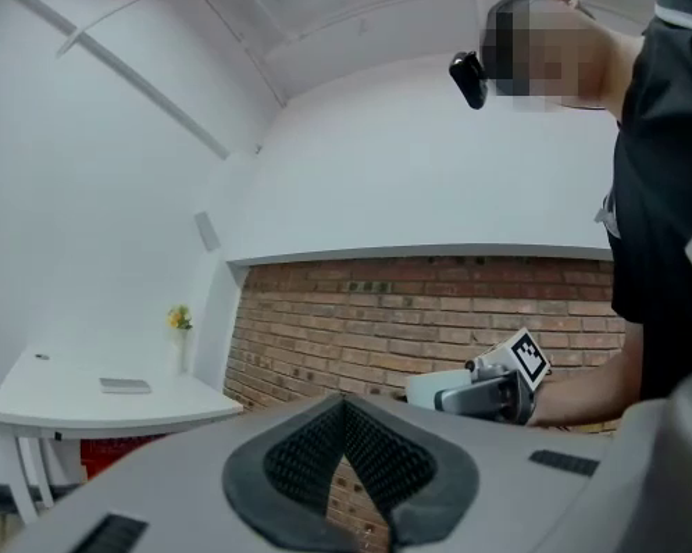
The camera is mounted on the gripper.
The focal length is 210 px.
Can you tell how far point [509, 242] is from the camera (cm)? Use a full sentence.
In camera coordinates, point [509, 242] has a depth of 56.3 centimetres.
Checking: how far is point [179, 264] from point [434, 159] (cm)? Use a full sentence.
The straight-line distance between point [179, 264] and point [434, 159] is 133.2 centimetres.
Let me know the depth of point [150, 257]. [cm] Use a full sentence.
Point [150, 257] is at a depth of 83.1 centimetres.
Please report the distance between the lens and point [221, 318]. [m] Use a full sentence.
Seen from the camera, point [221, 318] lies at a depth of 1.042 metres.
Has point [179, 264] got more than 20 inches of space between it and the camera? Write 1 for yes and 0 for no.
1
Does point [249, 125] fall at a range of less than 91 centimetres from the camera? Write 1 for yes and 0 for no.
0
